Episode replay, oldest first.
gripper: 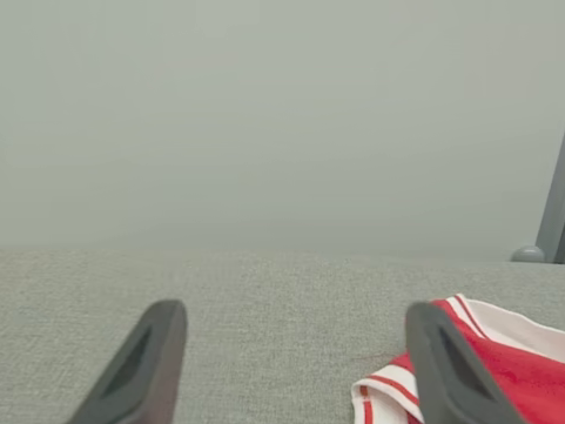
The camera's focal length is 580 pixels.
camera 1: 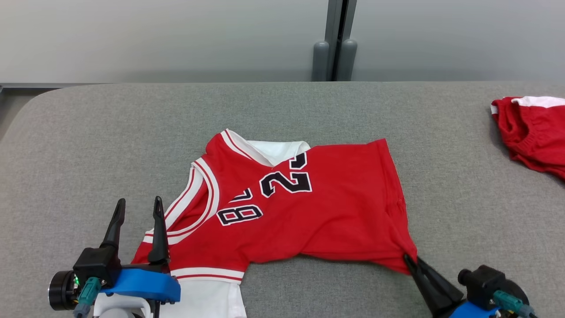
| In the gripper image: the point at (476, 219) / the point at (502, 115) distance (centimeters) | 12.7 |
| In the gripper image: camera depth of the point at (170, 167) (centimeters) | 70.3 |
